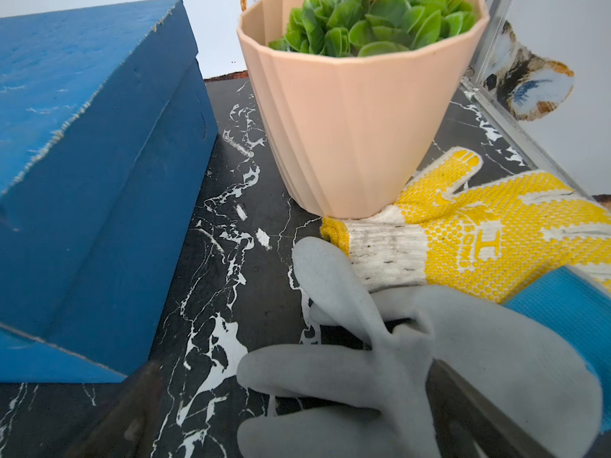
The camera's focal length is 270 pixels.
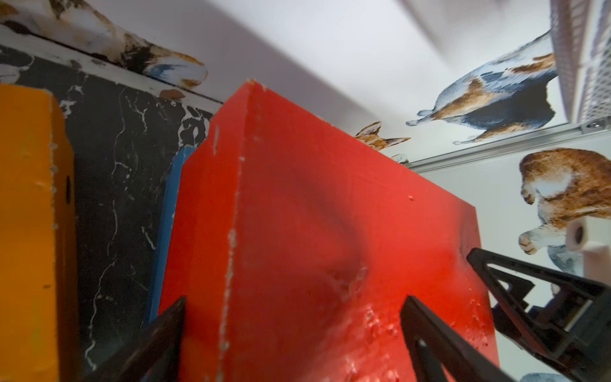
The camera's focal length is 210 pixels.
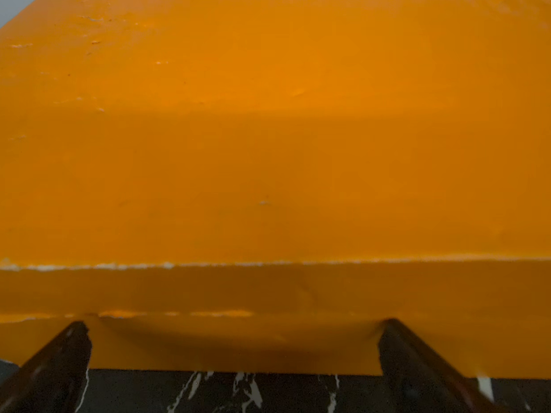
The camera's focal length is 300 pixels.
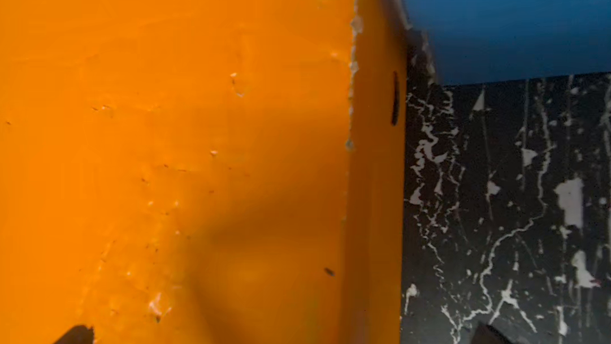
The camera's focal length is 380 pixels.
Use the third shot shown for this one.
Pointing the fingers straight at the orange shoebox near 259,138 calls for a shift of 1 cm to the right and 6 cm up.
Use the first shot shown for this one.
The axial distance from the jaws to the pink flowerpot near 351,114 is 8 cm.
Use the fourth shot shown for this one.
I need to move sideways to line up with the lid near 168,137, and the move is 4 cm to the left.
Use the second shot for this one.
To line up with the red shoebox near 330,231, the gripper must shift right.
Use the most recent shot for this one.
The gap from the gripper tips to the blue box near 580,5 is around 13 cm.
